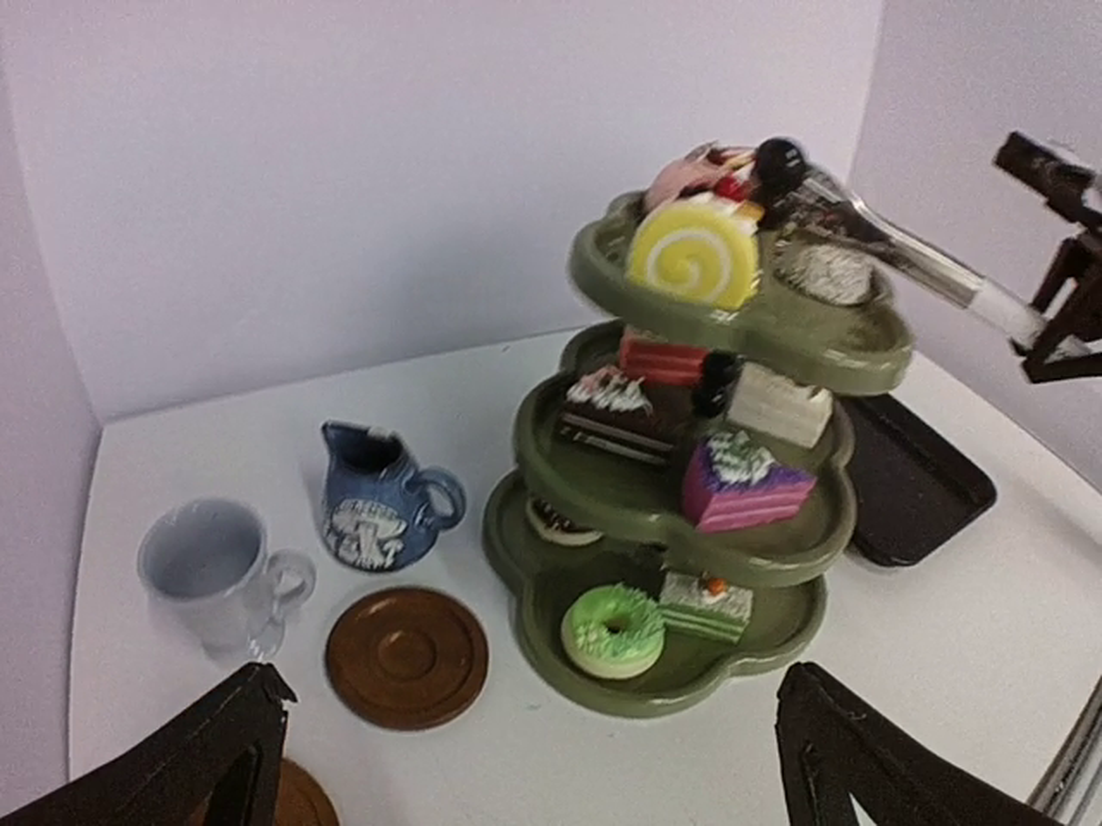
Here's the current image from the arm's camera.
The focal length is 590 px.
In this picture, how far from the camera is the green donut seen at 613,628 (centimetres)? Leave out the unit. 37.2
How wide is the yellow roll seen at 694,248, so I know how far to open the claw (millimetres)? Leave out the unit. 54
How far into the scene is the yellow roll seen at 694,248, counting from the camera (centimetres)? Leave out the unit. 24.2
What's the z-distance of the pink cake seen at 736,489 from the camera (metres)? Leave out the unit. 0.289
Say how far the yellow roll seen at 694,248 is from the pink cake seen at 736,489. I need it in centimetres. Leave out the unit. 12.6
